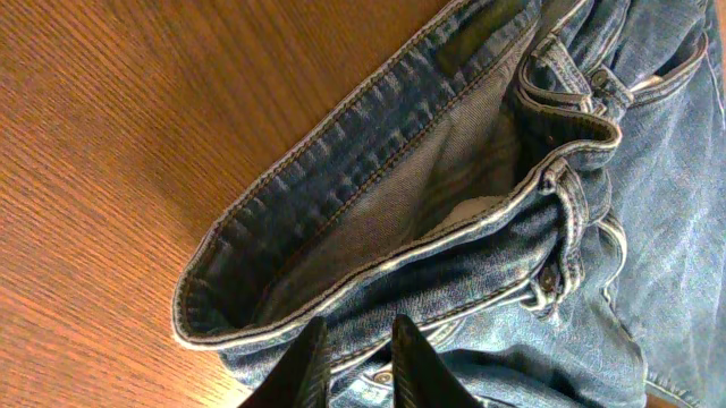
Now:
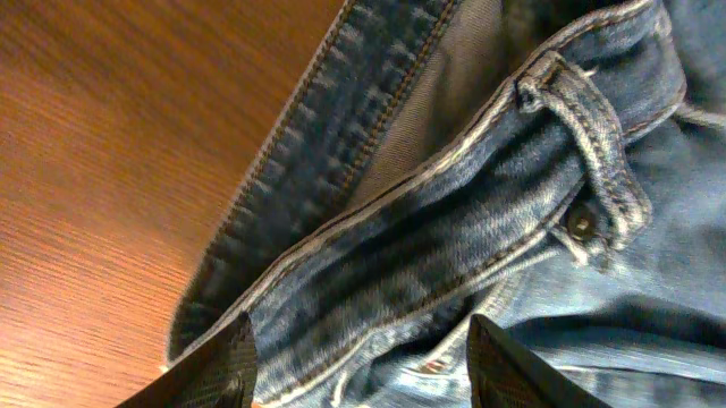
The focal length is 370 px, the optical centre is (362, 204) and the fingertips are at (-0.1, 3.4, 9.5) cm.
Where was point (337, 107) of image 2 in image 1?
[363, 135]
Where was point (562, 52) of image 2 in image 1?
[569, 160]
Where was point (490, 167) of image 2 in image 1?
[509, 225]
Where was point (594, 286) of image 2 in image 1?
[505, 331]
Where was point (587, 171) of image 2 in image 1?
[560, 244]
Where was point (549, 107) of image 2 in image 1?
[558, 195]
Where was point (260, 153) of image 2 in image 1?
[289, 153]
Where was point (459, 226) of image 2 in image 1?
[483, 263]
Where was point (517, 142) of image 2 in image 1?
[528, 212]
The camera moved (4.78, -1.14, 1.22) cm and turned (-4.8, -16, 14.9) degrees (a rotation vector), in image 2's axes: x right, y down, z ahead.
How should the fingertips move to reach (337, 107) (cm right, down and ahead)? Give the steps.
In image 1: (363, 135)
Lens distortion: small
With the camera's turn undone = (363, 135) rotated by (4.8, 16, -14.9) degrees = (446, 88)
Disparity in x = 446 − 337 = 109 px
Pixels from centre = 446 − 362 = 84 px
Depth = (focal length × move right − pixels from centre × move ahead) / disparity = (370 × 4.78 − 84 × 1.22) / 109 = (1768.6 − 102.48) / 109 = 1666.12 / 109 = 15.3 cm
Right of the camera = (x − centre x) × depth / focal length = (337 − 362) × 15.3 / 370 = -1.0 cm
Down from the camera = (y − centre y) × depth / focal length = (107 − 204) × 15.3 / 370 = -4.0 cm
Offset = (right, down, depth) − fingertips = (-1.0, -4.0, 15.3) − (-0.1, 3.4, 9.5) = (-0.9, -7.4, 5.8) cm
Would the fingertips close on that exact spot? no
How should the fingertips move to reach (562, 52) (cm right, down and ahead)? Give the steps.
In image 1: (569, 160)
Lens distortion: small
With the camera's turn undone = (569, 160) rotated by (4.8, 16, -14.9) degrees = (711, 33)
Disparity in x = 711 − 562 = 149 px
Pixels from centre = 711 − 362 = 349 px
Depth = (focal length × move right − pixels from centre × move ahead) / disparity = (370 × 4.78 − 349 × 1.22) / 149 = (1768.6 − 425.78) / 149 = 1342.82 / 149 = 9.0 cm
Right of the camera = (x − centre x) × depth / focal length = (562 − 362) × 9.0 / 370 = 4.9 cm
Down from the camera = (y − centre y) × depth / focal length = (52 − 204) × 9.0 / 370 = -3.7 cm
Offset = (right, down, depth) − fingertips = (4.9, -3.7, 9.0) − (-0.1, 3.4, 9.5) = (5.0, -7.1, -0.5) cm
Would the fingertips close on that exact spot? no
